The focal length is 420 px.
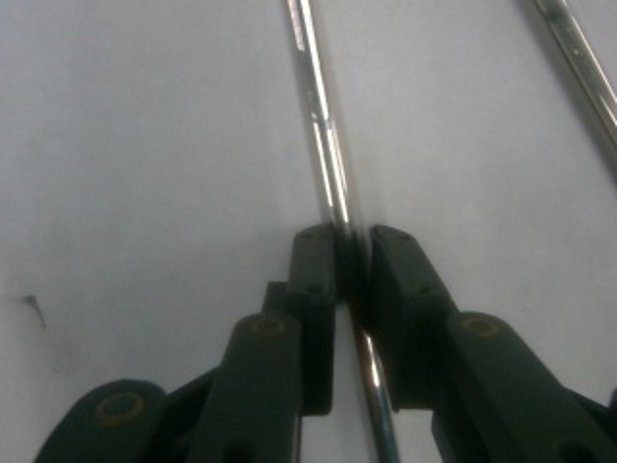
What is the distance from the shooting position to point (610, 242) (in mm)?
110

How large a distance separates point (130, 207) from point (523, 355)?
0.298ft

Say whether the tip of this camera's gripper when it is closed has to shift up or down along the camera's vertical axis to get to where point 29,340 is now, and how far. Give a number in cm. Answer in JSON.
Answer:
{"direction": "down", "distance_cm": 2.2}

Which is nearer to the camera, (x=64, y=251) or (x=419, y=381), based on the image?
(x=419, y=381)

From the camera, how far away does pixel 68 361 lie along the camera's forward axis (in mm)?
112

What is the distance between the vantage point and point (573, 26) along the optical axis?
99mm

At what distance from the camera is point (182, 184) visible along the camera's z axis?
0.341 feet

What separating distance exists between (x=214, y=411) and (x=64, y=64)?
89 mm

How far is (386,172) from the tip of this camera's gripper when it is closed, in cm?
2.4

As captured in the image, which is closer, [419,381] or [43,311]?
[419,381]

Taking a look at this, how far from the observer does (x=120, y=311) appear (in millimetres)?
110

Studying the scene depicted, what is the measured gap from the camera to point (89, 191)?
104mm

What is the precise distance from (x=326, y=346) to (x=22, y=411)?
0.098m

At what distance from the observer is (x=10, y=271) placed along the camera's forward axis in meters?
0.107

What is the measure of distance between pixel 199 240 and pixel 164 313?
22mm

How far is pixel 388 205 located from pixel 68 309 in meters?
0.087

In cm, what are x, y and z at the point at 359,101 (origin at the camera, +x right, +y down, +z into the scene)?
(1.2, -3.2, 10.1)

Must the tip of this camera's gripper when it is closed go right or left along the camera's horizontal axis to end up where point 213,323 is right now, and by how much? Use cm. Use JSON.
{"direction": "left", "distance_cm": 3.6}

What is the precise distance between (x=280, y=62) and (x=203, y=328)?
2.77 inches

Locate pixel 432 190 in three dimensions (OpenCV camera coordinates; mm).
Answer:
(32, -11, 106)

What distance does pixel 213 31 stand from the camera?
3.83 inches

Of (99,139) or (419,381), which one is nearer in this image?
(419,381)

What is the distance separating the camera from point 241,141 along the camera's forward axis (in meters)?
0.102

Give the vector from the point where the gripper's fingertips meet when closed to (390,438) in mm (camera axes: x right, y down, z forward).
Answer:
(13, 53, 7)

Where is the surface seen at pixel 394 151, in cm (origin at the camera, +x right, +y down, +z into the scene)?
(2.1, -2.0, 10.4)
